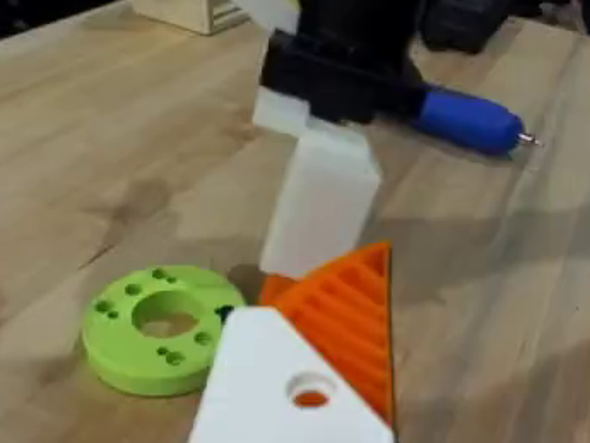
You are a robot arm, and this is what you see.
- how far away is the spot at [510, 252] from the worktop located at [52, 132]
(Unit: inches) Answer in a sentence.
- The worktop located at [52, 132] and the spot at [510, 252] are 15.3 inches apart.
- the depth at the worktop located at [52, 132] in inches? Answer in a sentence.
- The distance from the camera to the worktop located at [52, 132] is 22.0 inches.
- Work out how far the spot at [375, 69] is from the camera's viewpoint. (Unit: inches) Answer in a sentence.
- The depth of the spot at [375, 69] is 9.6 inches.
